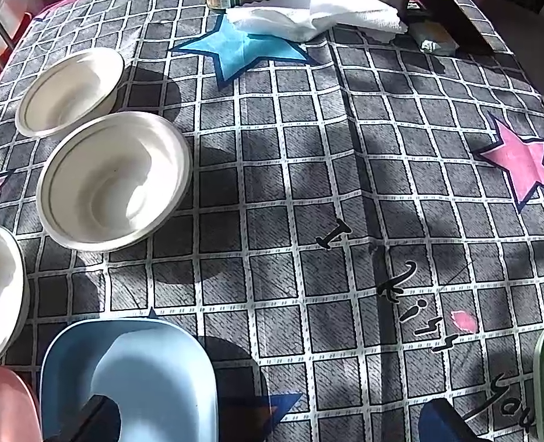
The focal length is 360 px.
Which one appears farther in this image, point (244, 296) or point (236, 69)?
point (236, 69)

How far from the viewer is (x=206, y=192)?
319 millimetres

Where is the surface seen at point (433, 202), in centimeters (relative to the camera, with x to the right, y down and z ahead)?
(14.9, -2.2, 31.2)

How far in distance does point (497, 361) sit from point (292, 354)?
183 mm

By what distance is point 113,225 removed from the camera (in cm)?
30.0

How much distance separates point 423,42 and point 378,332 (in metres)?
0.380

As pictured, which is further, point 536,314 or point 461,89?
point 461,89

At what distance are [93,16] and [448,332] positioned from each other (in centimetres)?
64.3

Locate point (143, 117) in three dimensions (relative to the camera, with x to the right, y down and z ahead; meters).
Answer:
(-0.112, -0.097, 0.299)

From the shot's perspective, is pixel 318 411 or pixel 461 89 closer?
pixel 318 411

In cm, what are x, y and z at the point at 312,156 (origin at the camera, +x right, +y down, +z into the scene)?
(3.7, -6.1, 33.3)

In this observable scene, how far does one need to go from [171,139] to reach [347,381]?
0.243m

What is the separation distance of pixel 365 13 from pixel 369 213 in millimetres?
249

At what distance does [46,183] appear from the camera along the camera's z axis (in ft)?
0.877

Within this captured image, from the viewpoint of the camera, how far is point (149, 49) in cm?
41.1

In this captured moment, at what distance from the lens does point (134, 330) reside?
0.257 m

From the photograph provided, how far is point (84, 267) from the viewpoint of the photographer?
0.287 meters

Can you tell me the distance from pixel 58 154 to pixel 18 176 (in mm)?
115

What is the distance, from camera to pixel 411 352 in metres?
0.257

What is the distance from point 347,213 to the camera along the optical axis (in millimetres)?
302

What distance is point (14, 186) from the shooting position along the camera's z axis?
1.089 ft
